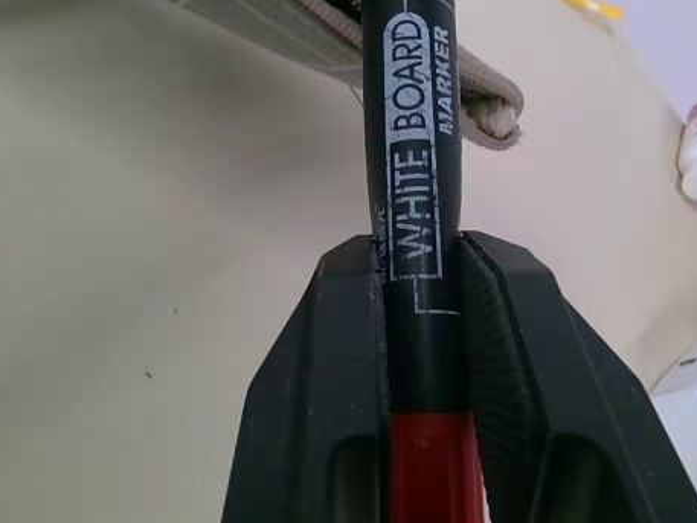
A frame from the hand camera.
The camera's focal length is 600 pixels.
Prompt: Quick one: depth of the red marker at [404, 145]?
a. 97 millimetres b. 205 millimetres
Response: a

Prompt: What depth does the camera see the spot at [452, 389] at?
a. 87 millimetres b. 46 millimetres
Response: a

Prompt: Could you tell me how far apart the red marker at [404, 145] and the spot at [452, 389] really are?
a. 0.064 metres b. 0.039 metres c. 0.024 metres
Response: b

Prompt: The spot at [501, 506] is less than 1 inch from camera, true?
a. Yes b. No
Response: b

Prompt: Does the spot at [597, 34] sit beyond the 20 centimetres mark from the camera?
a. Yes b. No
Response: a

